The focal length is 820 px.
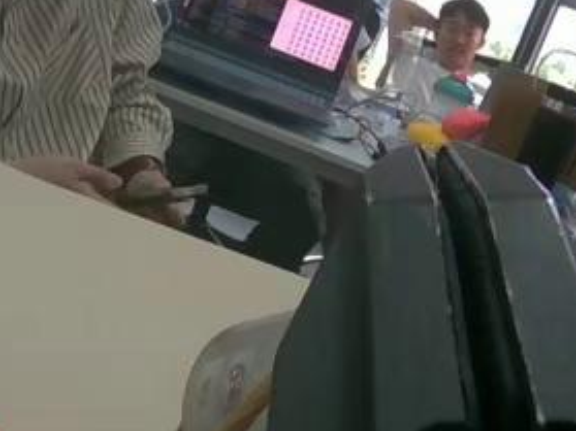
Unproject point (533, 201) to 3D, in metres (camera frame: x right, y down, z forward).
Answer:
(0.023, -0.001, 0.077)

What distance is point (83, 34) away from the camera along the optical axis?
1027 millimetres

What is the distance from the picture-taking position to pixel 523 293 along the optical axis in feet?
0.215

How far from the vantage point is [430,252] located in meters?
0.071

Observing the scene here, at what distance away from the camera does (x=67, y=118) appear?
102.0cm

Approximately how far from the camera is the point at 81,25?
1.024 meters

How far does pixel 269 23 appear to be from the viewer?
1502 millimetres

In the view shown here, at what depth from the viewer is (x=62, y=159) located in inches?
36.45

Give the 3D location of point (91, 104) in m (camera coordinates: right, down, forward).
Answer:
(-0.249, -0.143, 1.042)

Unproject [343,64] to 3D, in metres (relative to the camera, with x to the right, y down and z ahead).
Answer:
(0.104, -0.287, 1.532)

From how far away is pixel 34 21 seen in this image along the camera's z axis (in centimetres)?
97.2

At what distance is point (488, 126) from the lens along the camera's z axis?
147.5cm
